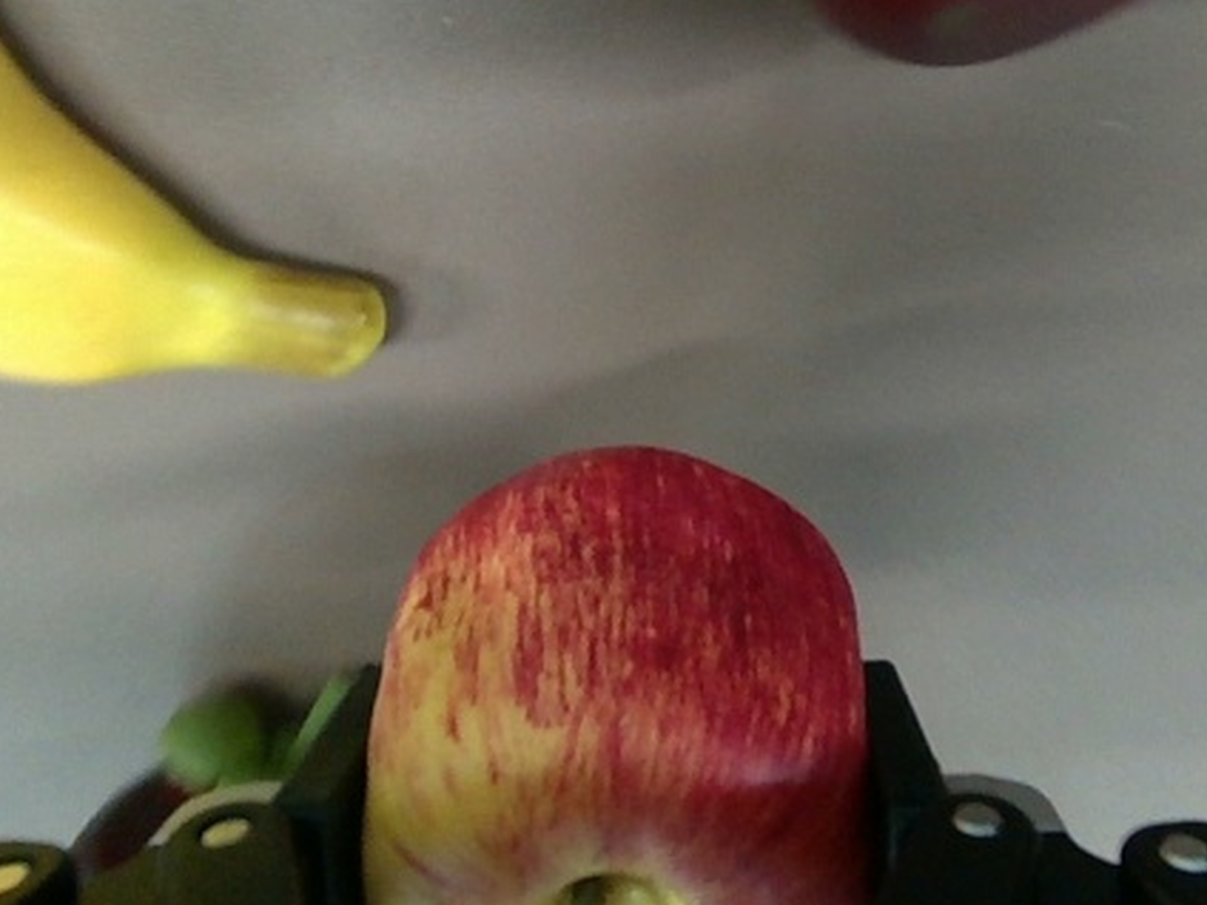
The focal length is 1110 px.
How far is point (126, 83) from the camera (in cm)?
17.3
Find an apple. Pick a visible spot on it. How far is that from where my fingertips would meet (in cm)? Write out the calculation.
Where the fingertips would meet: at (631, 713), depth ≈ 16.4 cm
Apple: at (619, 732), depth ≈ 12.1 cm
Ahead = object depth - fingertip depth = 12.1 - 16.4 = -4.3 cm
Right of the fingertips ≈ 0.1 cm
Down from the fingertips ≈ -1.4 cm
Distance = √(ahead² + right² + down²) = √((-4.3)² + 0.1² + (-1.4)²) = 4.5 cm
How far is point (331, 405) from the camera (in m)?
0.201
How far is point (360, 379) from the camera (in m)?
0.199
